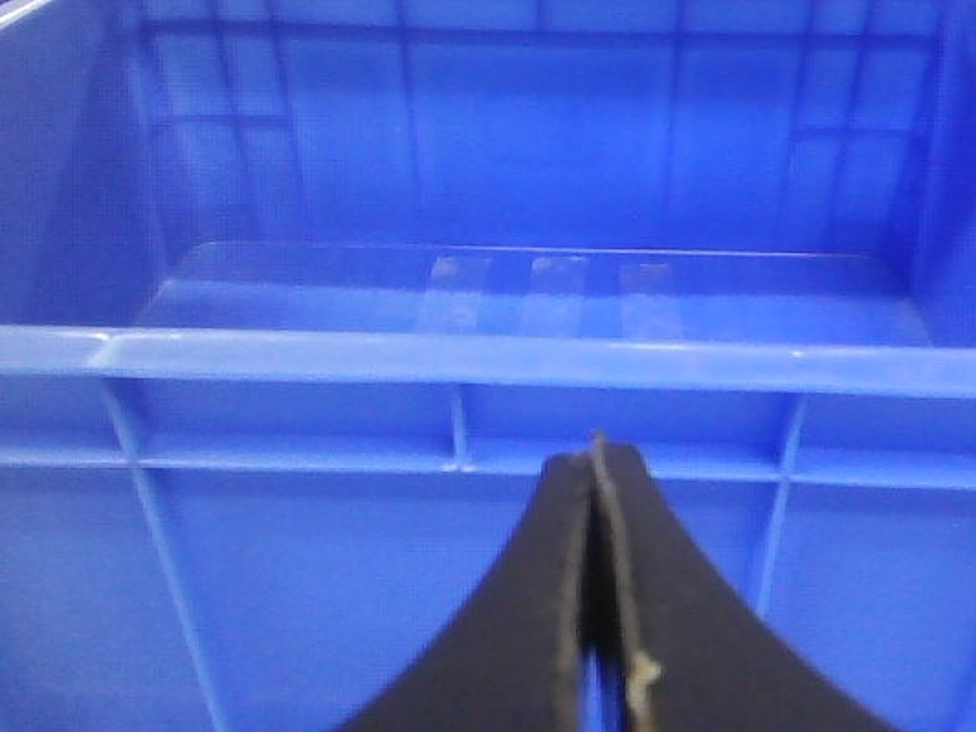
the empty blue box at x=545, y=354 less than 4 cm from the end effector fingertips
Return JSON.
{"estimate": false}
